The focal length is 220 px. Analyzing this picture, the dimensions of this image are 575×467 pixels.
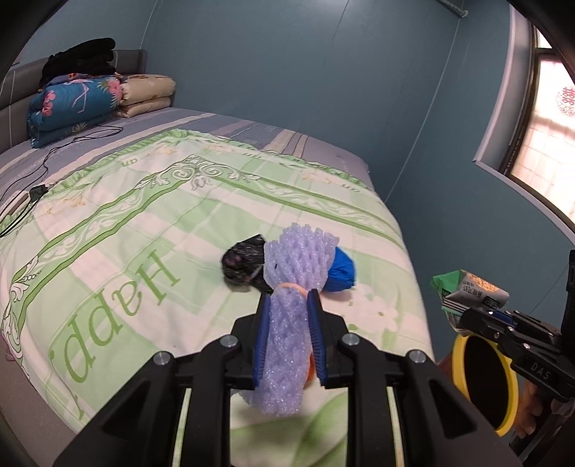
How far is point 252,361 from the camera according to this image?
69 mm

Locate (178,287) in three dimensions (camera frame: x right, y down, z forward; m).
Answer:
(-0.147, 0.059, 0.269)

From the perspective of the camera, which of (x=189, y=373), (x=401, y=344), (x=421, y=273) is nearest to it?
(x=189, y=373)

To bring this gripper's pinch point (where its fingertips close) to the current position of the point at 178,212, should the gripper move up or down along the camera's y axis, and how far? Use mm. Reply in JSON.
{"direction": "up", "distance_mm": 97}

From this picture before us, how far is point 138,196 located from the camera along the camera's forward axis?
39.9 cm

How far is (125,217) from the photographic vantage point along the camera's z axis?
0.34 m

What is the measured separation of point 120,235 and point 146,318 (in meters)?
0.18

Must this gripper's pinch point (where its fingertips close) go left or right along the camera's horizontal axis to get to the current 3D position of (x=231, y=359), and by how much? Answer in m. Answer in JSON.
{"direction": "left", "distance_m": 0.020}

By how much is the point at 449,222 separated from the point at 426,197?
12.73 inches

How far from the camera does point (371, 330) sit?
0.29 m

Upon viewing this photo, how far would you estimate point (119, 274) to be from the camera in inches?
9.91

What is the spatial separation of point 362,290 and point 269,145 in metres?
0.94

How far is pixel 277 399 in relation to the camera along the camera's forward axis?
0.275 feet

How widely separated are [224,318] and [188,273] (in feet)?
0.30

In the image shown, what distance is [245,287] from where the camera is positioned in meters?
0.31

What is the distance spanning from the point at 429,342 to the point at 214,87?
2.02 meters

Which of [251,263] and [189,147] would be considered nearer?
[251,263]

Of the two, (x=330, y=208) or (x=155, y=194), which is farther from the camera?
(x=330, y=208)

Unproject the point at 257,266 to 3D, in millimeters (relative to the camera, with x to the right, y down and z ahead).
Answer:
(-41, 31, 302)

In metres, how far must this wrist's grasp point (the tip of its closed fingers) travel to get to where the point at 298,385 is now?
0.05

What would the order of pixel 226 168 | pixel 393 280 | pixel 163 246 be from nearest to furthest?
pixel 163 246 < pixel 393 280 < pixel 226 168

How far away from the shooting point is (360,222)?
52.3 cm

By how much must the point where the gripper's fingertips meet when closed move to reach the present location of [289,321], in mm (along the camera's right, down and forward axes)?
(1, 7, -15)

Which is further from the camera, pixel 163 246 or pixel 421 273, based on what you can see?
pixel 421 273

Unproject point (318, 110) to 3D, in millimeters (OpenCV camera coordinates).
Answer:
(231, -999, 1415)

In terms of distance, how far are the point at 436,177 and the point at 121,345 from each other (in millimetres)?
1431

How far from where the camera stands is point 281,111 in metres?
1.47
